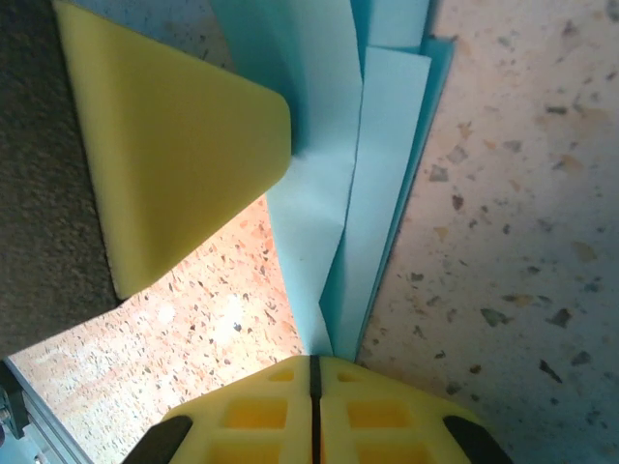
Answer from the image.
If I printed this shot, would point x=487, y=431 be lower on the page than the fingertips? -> yes
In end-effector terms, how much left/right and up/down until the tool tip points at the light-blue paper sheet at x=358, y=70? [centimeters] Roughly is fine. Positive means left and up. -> -1, 7
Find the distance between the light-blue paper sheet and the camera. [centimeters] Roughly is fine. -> 7
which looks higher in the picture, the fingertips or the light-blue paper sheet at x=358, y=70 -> the light-blue paper sheet at x=358, y=70
